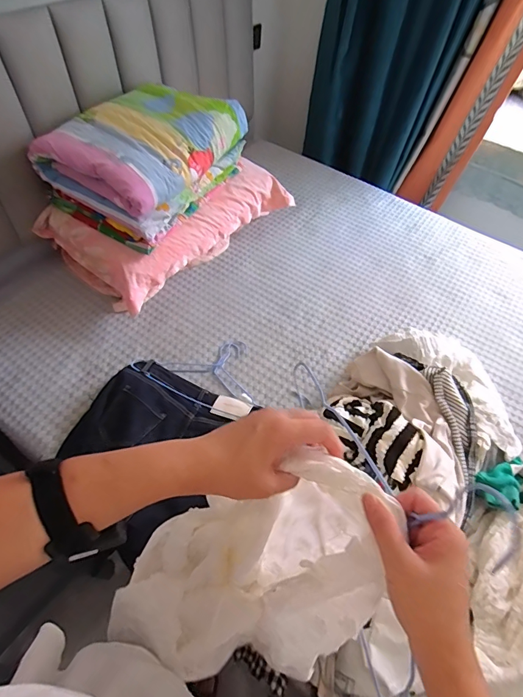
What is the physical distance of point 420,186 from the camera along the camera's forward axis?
5.989 feet

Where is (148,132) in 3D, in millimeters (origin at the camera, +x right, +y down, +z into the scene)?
(-277, -529, 1015)

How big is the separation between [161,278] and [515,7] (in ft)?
4.565

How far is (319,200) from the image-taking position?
1524mm

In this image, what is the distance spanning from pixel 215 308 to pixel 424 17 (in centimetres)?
128.4

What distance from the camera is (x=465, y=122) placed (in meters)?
1.598

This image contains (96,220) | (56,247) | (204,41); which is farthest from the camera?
(204,41)

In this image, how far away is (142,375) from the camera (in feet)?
3.331

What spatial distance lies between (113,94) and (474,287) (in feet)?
4.038

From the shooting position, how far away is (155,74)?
1.289 m

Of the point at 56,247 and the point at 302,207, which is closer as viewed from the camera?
the point at 56,247

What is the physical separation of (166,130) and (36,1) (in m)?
0.397

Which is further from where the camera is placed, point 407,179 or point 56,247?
point 407,179

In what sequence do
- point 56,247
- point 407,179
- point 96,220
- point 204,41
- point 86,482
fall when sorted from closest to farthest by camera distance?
point 86,482
point 96,220
point 56,247
point 204,41
point 407,179

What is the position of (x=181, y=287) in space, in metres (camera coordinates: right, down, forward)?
(-0.239, -0.181, 1.235)

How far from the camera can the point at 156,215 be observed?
3.321 ft

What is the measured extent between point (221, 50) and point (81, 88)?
1.877 feet

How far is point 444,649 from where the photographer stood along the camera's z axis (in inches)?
11.36

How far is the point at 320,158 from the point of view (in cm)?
185.2

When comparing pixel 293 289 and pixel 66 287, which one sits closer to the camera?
pixel 66 287

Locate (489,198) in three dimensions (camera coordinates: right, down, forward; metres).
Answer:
(0.964, -0.632, 1.750)

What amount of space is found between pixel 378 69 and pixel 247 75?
0.497 m

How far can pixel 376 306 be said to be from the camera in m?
1.259
